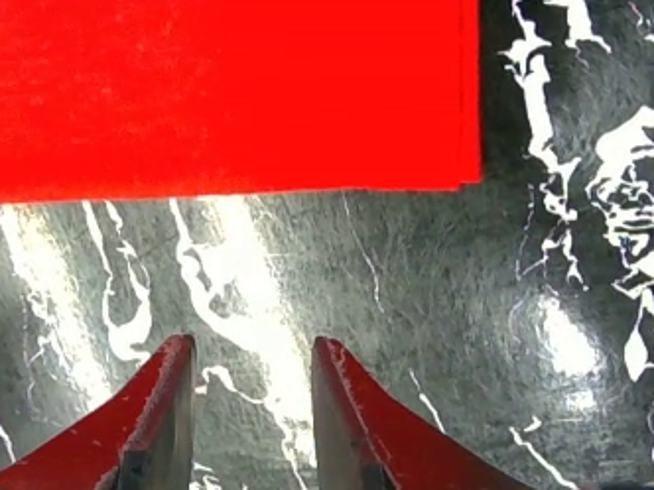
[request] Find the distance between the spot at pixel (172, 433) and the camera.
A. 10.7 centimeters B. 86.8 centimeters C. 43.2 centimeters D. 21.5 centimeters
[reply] A
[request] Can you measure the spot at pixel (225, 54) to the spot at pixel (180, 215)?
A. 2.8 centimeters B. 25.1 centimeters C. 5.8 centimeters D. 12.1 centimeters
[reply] C
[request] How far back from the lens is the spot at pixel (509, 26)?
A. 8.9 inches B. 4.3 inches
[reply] A
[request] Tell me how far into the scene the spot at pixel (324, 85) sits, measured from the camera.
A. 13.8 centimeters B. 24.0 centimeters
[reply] B
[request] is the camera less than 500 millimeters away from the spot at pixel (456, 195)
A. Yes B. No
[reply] A
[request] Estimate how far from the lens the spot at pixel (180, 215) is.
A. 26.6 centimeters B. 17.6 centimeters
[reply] A
